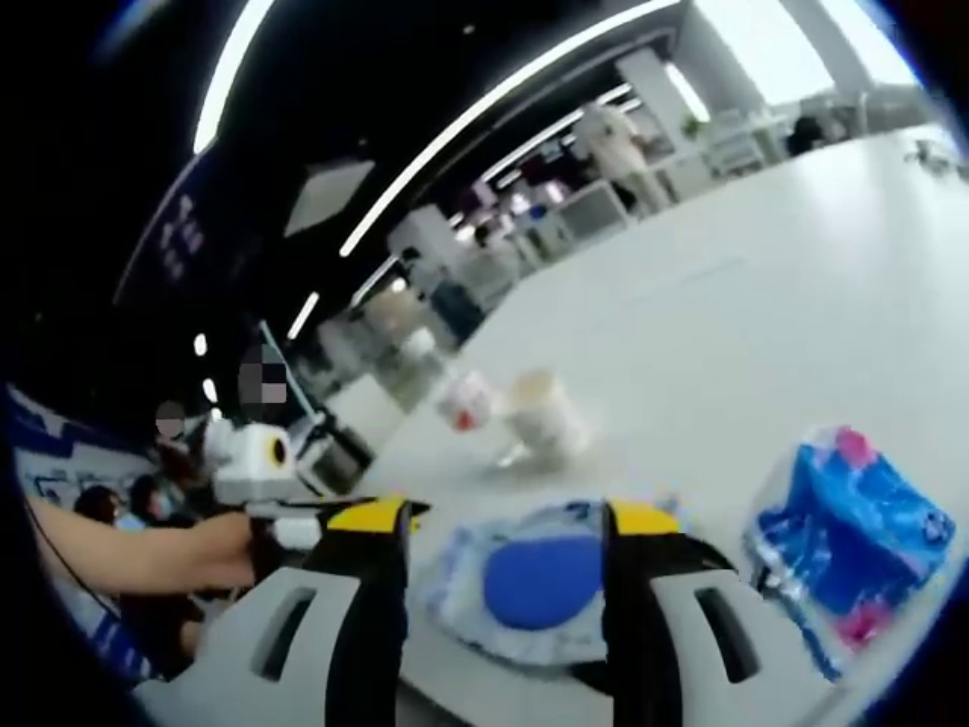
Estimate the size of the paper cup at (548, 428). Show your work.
True size ≈ 9.0 cm
Edge pixels: (519, 378), (566, 458)
Size in the image = √((566 - 519)² + (458 - 378)²) = 93 px
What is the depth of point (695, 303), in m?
0.37
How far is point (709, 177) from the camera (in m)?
2.08
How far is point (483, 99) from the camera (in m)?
2.80
